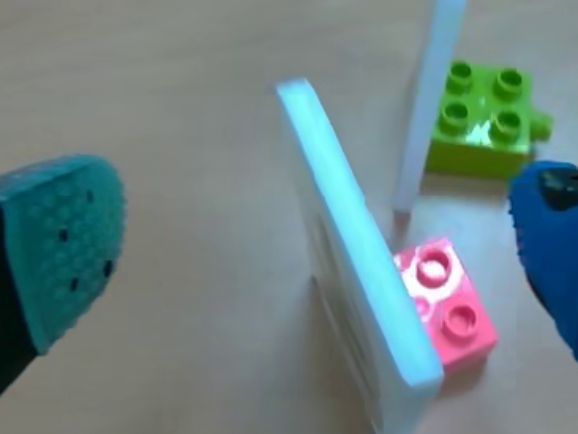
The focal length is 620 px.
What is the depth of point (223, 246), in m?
0.213
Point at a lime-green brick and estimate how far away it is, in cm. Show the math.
Position in the image: (488, 130)
Endpoints: (484, 176), (500, 68)
Size in pixels = √((500 − 484)² + (176 − 68)²) = 109 px
Physical size ≈ 3.6 cm
Distance from the camera = focal length × physical size / size in pixels = 620 × 3.6 / 109 = 20.5 cm
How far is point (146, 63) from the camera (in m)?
0.250
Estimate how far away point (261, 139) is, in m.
0.234
